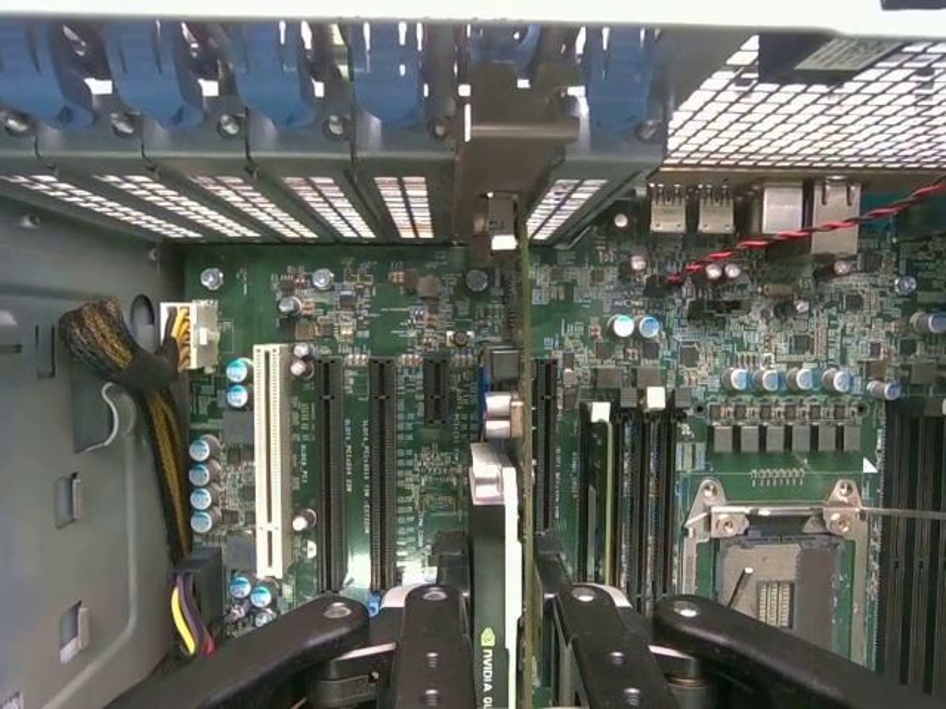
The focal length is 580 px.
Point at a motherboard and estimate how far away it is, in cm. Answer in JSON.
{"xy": [711, 409], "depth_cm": 22.9}
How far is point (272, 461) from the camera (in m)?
0.212
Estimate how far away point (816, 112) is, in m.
0.145
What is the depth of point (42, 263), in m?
0.152
